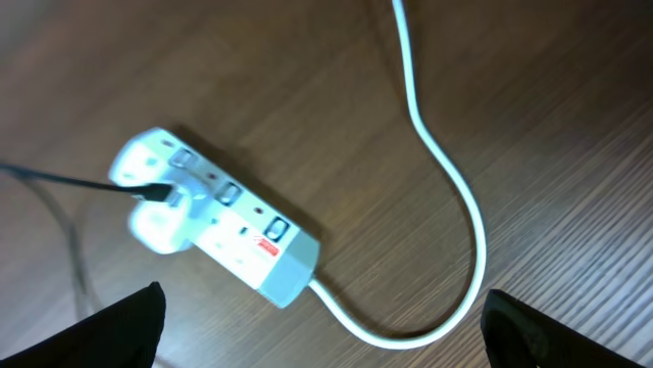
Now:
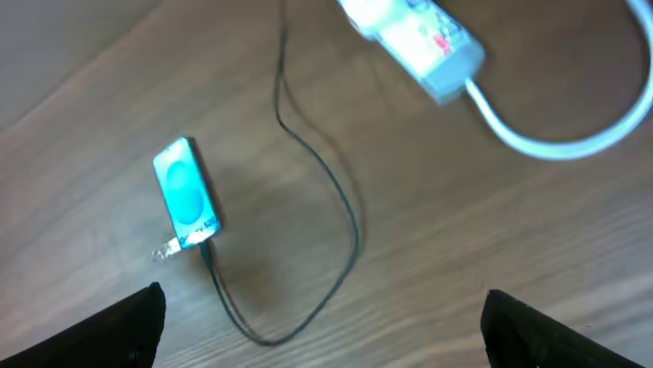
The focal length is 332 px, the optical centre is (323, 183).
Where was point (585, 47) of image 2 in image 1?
[416, 217]
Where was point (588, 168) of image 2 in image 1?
[448, 351]
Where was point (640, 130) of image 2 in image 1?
[482, 302]
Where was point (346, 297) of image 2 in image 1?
out of view
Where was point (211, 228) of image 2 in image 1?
out of view
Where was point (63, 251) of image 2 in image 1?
out of view
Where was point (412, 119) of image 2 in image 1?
[261, 327]
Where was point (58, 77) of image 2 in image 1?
out of view
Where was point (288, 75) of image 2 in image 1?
[92, 290]
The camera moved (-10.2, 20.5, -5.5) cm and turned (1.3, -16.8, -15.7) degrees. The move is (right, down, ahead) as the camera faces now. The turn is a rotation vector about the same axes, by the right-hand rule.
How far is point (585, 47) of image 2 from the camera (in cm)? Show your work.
Same point in image 1: (416, 217)
Lens distortion: small
With the camera's turn undone = (416, 217) rotated by (-1.3, 16.8, 15.7) degrees = (517, 271)
Parallax in y = 271 - 47 = 224 px
Pixels from centre = 271 - 183 = 88 px
Depth = (focal length · move down - pixels from centre · move ahead) / parallax = (332 · 20.5 - 88 · (-5.5)) / 224 = (6806 - (-484)) / 224 = 7290 / 224 = 32.5 cm
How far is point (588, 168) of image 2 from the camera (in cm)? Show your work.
Same point in image 1: (448, 351)
Lens distortion: small
With the camera's turn undone = (448, 351) rotated by (-1.3, 16.8, 15.7) degrees = (514, 434)
Parallax in y = 434 - 168 = 266 px
Pixels from centre = 434 - 183 = 251 px
Depth = (focal length · move down - pixels from centre · move ahead) / parallax = (332 · 20.5 - 251 · (-5.5)) / 266 = (6806 - (-1380.5)) / 266 = 8186.5 / 266 = 30.8 cm
